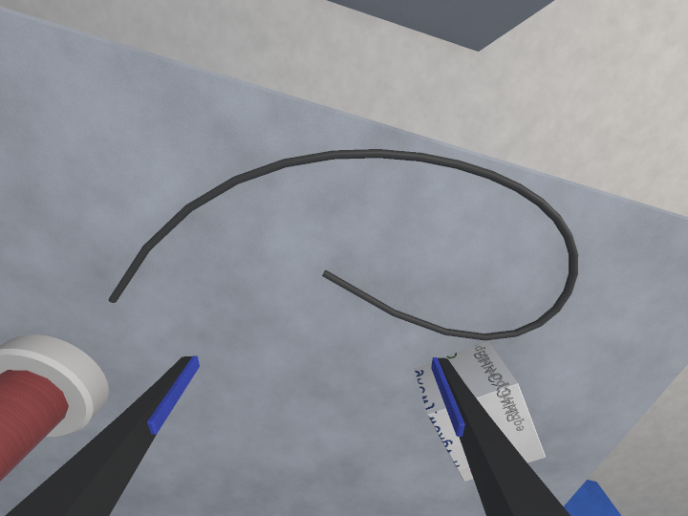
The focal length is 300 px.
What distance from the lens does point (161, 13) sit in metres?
0.894

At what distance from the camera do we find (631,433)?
4.930ft

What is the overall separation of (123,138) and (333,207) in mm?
134

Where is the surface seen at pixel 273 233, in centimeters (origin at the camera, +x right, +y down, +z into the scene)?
(-4.8, -1.7, 20.4)

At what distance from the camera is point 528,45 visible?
91.4 cm

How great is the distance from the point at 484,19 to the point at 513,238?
802mm

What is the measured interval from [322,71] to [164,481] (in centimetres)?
104.2

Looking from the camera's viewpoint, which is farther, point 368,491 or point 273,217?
point 368,491

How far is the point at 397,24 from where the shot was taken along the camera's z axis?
35.30 inches

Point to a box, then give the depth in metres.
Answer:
(492, 397), 0.195 metres

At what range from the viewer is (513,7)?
64.3 centimetres

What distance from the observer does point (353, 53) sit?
0.926 metres

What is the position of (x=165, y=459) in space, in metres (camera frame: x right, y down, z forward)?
(-0.171, 0.192, 0.287)

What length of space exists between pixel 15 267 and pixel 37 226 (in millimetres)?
40

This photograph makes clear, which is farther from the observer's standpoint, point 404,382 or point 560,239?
point 404,382

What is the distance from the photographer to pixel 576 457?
0.919 ft

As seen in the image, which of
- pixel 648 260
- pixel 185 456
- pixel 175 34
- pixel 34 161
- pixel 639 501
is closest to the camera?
pixel 34 161

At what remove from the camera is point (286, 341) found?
236mm
